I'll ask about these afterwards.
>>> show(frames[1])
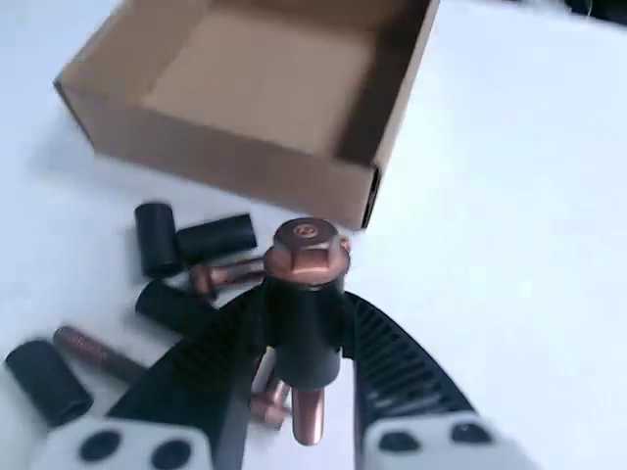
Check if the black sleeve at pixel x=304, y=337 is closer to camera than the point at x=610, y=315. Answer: yes
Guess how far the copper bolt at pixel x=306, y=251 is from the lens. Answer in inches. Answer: 4.4 inches
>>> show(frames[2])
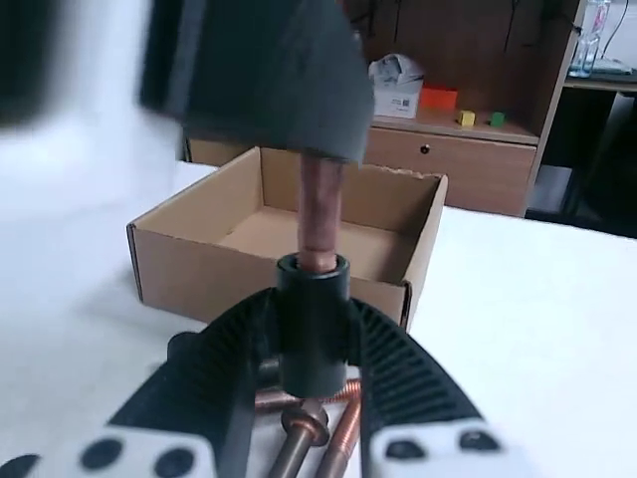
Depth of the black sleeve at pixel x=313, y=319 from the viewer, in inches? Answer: 4.8 inches
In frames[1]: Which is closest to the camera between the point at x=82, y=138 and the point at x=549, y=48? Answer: the point at x=82, y=138
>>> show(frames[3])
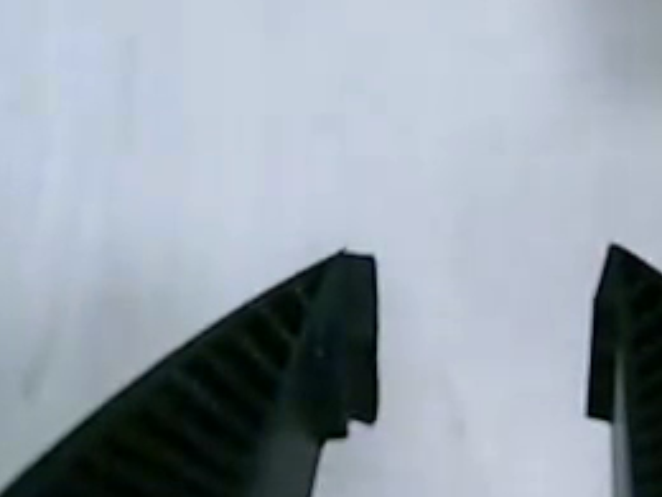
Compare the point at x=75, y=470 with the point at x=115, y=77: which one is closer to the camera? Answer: the point at x=75, y=470
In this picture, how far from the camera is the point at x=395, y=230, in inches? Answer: 7.9 inches
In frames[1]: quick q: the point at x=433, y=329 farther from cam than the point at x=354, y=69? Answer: no
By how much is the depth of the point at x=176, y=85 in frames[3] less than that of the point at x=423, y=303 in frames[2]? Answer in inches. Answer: 2.5 inches
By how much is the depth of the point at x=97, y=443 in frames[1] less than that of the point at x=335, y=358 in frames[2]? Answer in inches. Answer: 2.2 inches
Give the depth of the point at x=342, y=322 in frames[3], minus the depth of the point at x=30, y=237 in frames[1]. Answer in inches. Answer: -3.3 inches
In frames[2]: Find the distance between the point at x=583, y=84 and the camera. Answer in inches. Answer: 47.6 inches
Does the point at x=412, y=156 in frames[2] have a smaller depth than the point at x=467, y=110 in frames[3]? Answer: no
